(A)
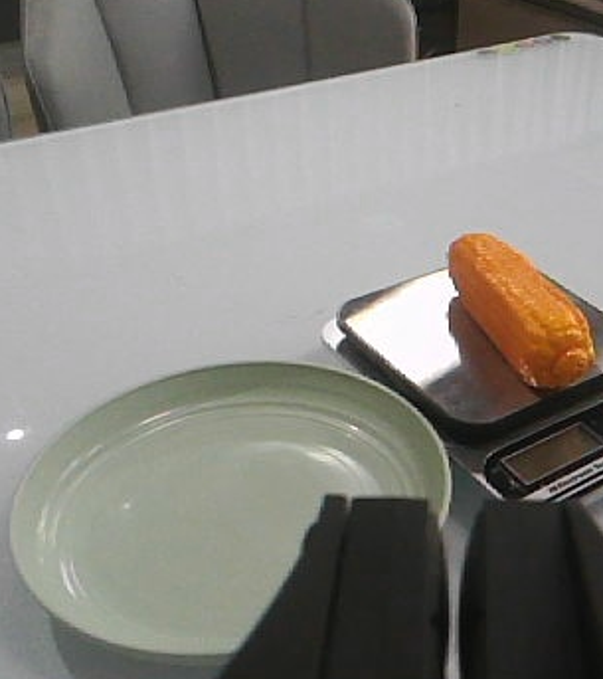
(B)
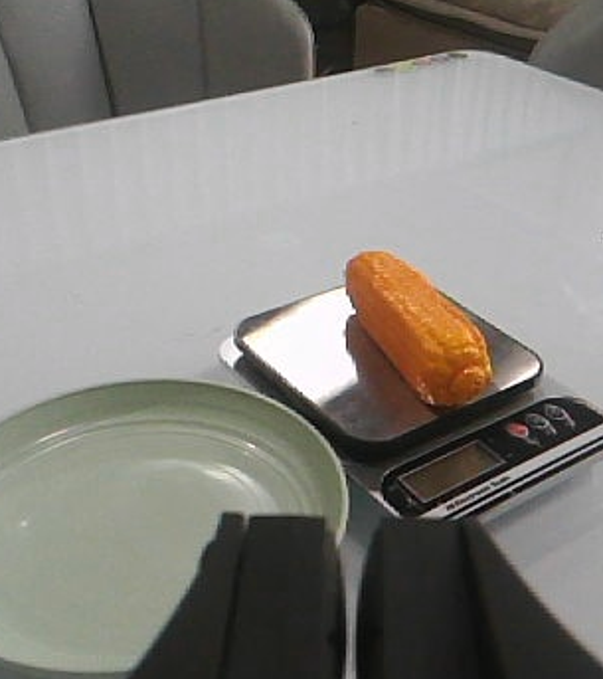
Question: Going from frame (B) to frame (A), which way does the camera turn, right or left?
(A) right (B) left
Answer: (B) left

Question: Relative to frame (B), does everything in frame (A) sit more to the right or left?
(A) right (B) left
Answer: (A) right

